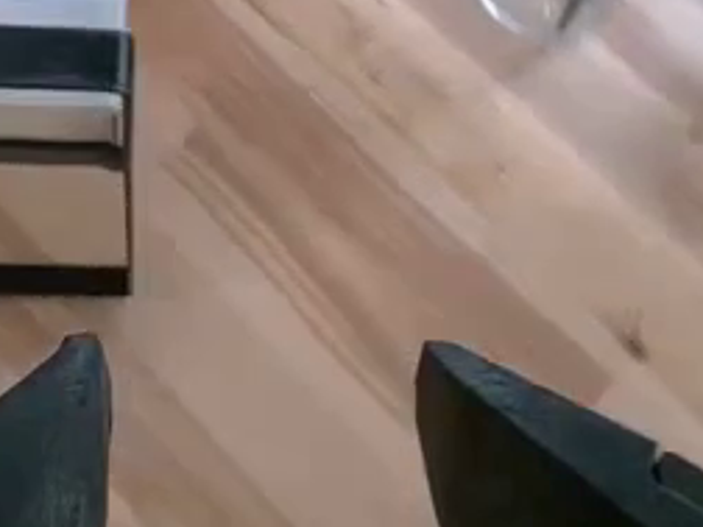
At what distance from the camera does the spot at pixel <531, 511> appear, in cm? roughly 8.2cm
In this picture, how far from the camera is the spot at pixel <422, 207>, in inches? roughly 13.4in
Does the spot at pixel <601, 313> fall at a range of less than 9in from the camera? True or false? false
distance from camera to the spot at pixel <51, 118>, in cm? roughly 16.6cm
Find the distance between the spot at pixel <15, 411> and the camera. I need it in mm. roughly 80mm
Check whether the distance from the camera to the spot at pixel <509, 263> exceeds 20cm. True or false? true
